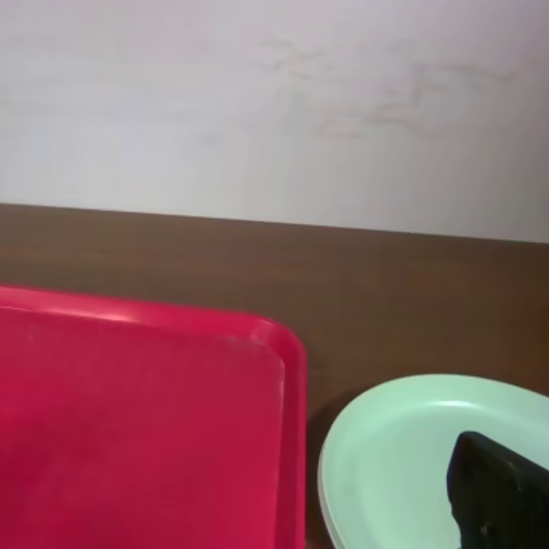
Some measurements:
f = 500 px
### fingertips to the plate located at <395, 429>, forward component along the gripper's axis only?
Around 6.6 inches

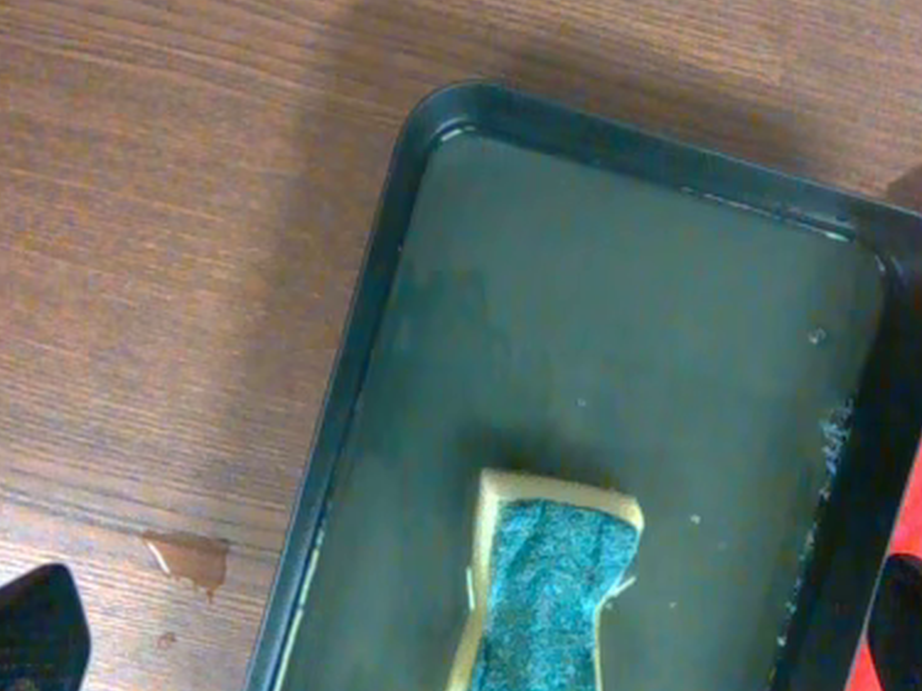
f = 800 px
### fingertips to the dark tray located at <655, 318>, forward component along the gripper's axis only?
Around 7.5 inches

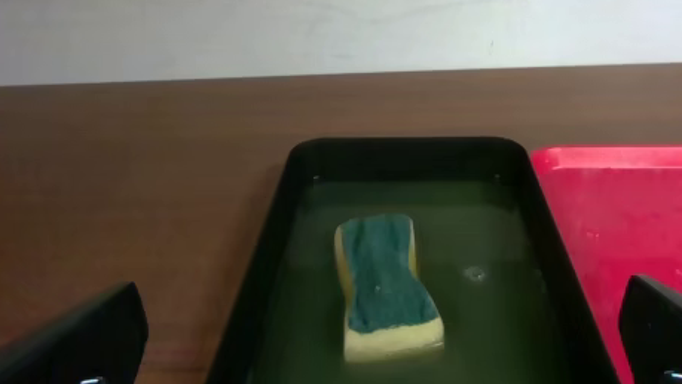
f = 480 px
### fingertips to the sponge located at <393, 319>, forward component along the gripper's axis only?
Around 4.7 inches

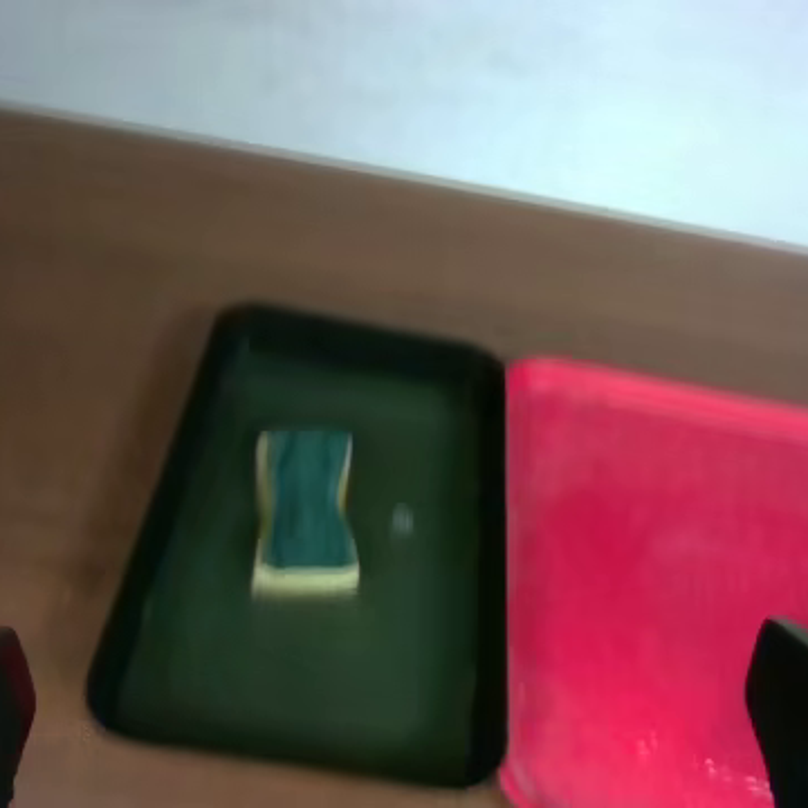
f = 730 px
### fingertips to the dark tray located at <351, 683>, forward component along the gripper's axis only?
Around 7.7 inches

